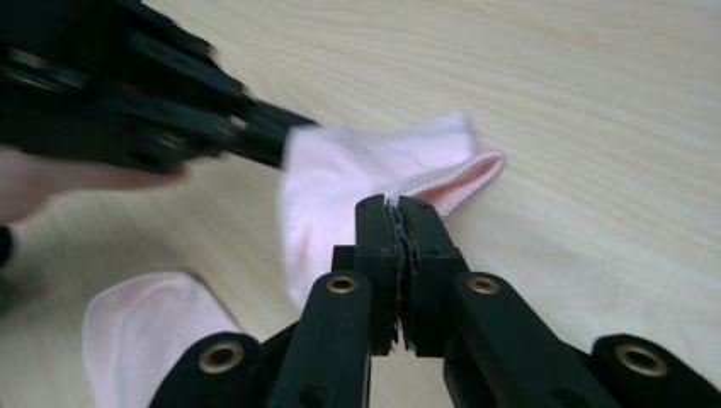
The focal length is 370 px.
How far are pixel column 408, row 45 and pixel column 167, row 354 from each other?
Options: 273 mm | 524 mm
273 mm
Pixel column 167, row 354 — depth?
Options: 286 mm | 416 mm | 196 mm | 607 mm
196 mm
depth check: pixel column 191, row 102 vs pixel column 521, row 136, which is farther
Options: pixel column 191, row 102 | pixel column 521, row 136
pixel column 521, row 136
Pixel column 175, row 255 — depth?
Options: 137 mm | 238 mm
238 mm
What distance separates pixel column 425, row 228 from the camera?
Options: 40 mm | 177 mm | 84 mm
84 mm
